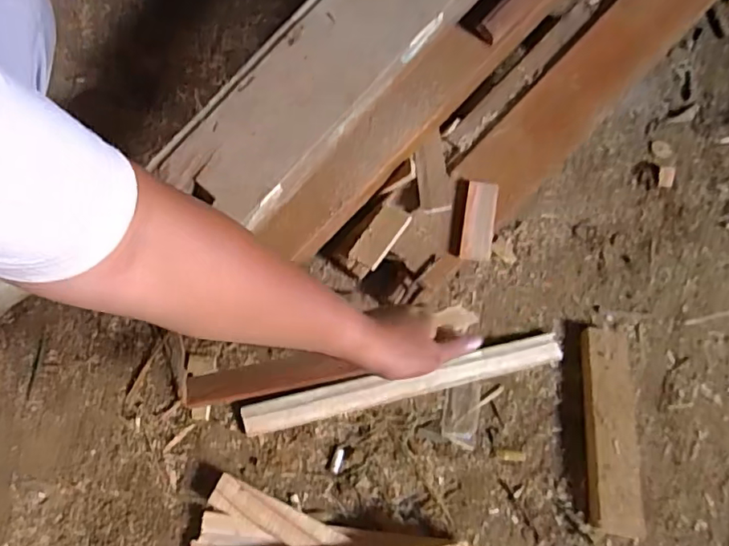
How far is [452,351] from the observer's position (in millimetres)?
569

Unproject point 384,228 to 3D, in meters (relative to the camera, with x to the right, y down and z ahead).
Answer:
(0.020, -0.053, 0.725)

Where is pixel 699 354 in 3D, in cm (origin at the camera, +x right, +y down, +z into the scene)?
(42.1, 11.3, 79.4)

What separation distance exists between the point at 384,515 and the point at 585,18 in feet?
2.274

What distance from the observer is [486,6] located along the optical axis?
0.740 metres

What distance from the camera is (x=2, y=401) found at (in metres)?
0.584

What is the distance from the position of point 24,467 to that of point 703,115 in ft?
3.544

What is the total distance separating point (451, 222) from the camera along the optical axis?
0.724m

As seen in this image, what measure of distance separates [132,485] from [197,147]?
38.9 centimetres

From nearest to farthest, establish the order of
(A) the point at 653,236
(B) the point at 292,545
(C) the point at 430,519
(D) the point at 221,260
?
(D) the point at 221,260 < (B) the point at 292,545 < (C) the point at 430,519 < (A) the point at 653,236

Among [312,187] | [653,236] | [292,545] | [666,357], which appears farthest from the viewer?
[653,236]

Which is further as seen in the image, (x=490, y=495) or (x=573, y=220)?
(x=573, y=220)

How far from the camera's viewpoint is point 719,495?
70.5 cm

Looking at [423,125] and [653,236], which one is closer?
[423,125]

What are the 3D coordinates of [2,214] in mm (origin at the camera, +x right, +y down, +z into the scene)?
(-169, -28, 236)

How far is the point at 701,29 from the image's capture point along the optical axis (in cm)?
106.1

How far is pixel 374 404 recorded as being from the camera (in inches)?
26.40

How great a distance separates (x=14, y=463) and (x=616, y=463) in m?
0.696

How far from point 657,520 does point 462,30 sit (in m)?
0.625

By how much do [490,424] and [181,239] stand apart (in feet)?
1.645

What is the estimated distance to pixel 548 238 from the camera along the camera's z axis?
83.8cm

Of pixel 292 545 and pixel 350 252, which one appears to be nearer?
pixel 292 545

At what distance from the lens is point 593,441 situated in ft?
2.259
